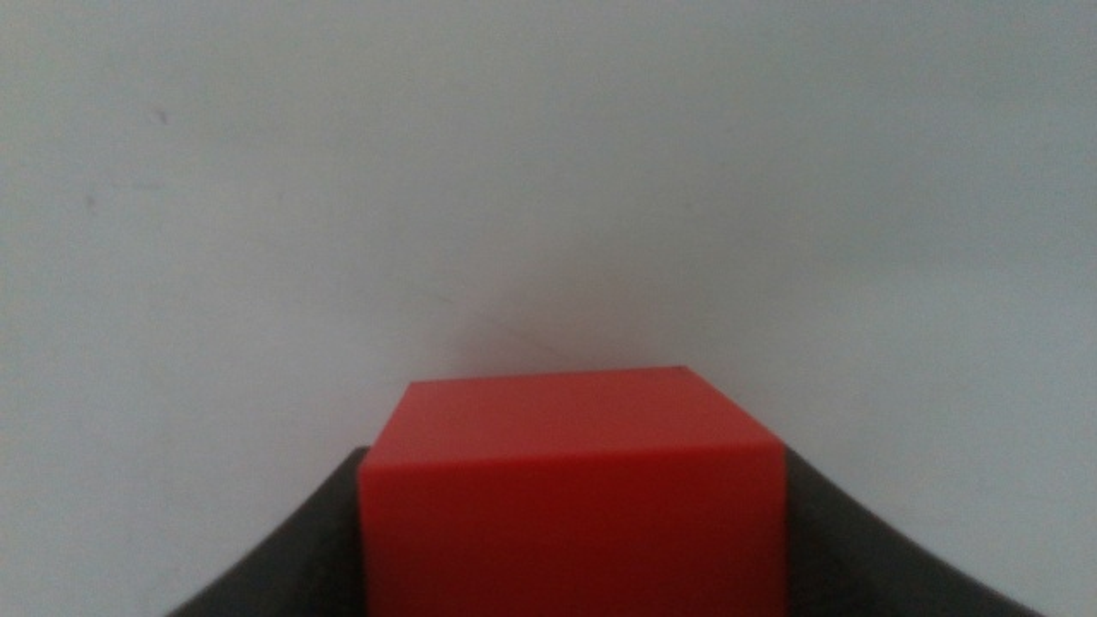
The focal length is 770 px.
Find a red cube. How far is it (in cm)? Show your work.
Position in the image: (573, 494)
Endpoints: (360, 491), (784, 491)
Span in pixels = 784 − 360 = 424 px
Real span ≈ 5.4 cm
Depth = focal length × real span / span in pixels = 770 × 5.4 / 424 = 9.8 cm
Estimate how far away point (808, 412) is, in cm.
15.8
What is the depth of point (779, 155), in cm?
15.6
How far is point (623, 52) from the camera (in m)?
0.152
